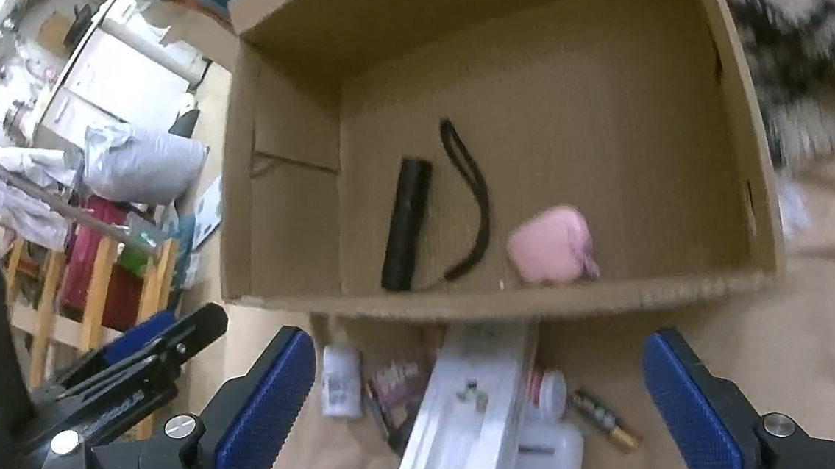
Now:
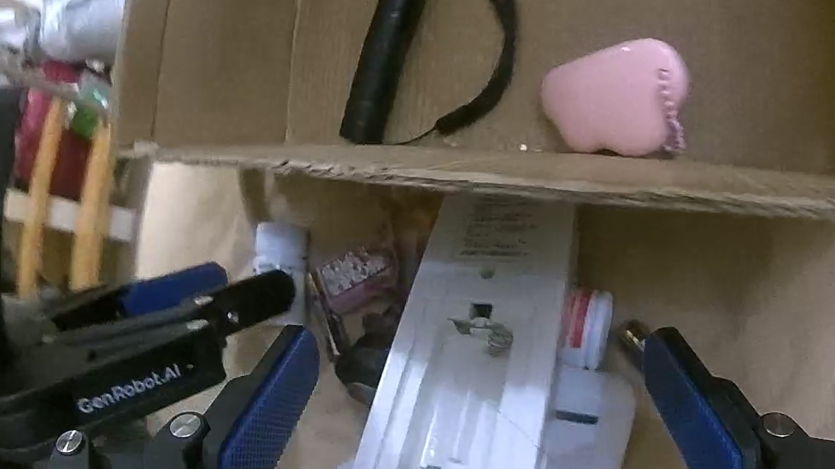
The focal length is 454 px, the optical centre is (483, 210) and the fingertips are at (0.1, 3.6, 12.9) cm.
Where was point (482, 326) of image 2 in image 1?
[472, 394]
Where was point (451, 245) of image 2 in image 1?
[454, 350]
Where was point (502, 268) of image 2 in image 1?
[484, 359]
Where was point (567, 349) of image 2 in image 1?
[530, 405]
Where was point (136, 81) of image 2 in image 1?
[235, 254]
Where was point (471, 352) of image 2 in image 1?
[468, 411]
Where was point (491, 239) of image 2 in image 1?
[477, 344]
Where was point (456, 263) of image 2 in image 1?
[457, 360]
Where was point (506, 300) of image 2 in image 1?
[485, 377]
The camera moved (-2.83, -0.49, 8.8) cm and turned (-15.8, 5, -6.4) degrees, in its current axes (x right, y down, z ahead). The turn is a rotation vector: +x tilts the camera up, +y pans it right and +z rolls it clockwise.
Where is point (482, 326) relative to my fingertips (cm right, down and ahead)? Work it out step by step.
In image 1: (472, 394)
Lens distortion: too large to triangulate
Depth by eye ~ 11.8 cm
Right of the camera = (x - centre x) * depth / focal length = (482 - 483) * 11.8 / 454 = 0.0 cm
Down from the camera = (y - centre y) * depth / focal length = (326 - 210) * 11.8 / 454 = 3.0 cm
Offset = (right, down, depth) - fingertips = (0.0, 3.0, 11.8) - (0.1, 3.6, 12.9) = (-0.1, -0.6, -1.1) cm
Between the fingers? yes
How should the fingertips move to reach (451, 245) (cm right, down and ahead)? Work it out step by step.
In image 1: (454, 350)
Lens distortion: small
Corrected for the turn = (454, 350) rotated by (15.8, -5, 6.4) degrees = (408, 215)
Disparity in x = 408 - 451 = -43 px
Pixels from centre = 408 - 483 = -75 px
Depth = (focal length * move right - pixels from centre * move ahead) / disparity = (454 * (-2.83) - (-75) * 8.8) / (-43) = (-1284.82 - (-660)) / (-43) = -624.82 / (-43) = 14.5 cm
Right of the camera = (x - centre x) * depth / focal length = (451 - 483) * 14.5 / 454 = -1.0 cm
Down from the camera = (y - centre y) * depth / focal length = (245 - 210) * 14.5 / 454 = 1.1 cm
Offset = (right, down, depth) - fingertips = (-1.0, 1.1, 14.5) - (0.1, 3.6, 12.9) = (-1.1, -2.5, 1.6) cm
Between the fingers? no
